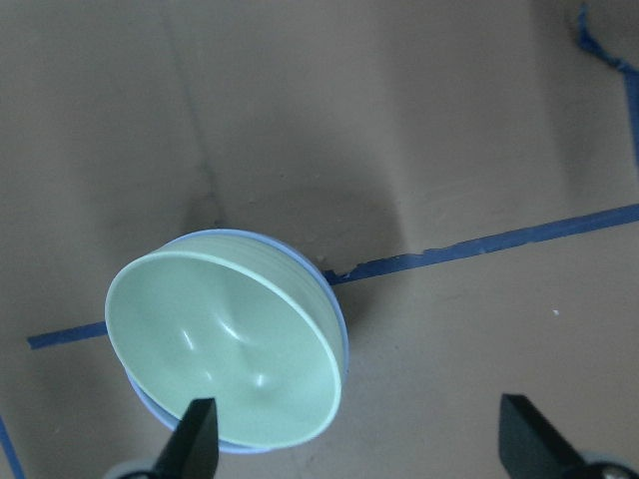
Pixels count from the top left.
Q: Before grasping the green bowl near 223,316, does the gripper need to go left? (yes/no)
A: Yes
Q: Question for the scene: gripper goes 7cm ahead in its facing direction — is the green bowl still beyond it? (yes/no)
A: Yes
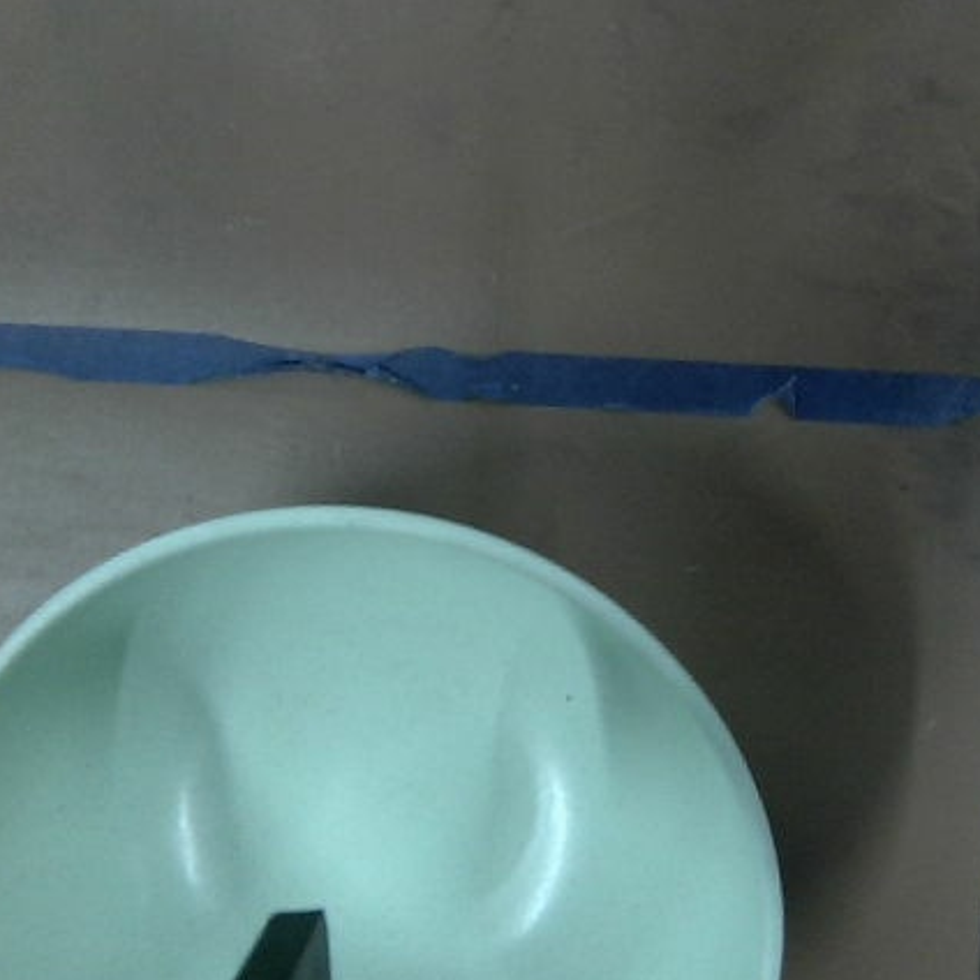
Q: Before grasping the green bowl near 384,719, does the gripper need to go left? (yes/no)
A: Yes
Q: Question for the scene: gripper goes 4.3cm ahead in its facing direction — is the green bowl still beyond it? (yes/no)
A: Yes
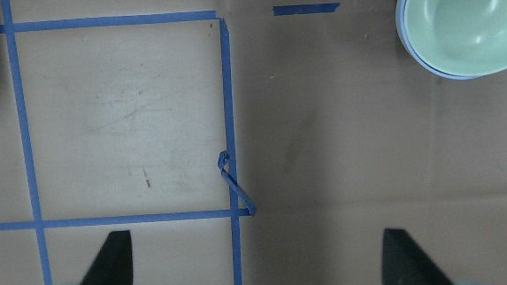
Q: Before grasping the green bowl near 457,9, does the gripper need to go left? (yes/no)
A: No
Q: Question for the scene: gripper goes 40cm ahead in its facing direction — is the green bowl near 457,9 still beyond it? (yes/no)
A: No
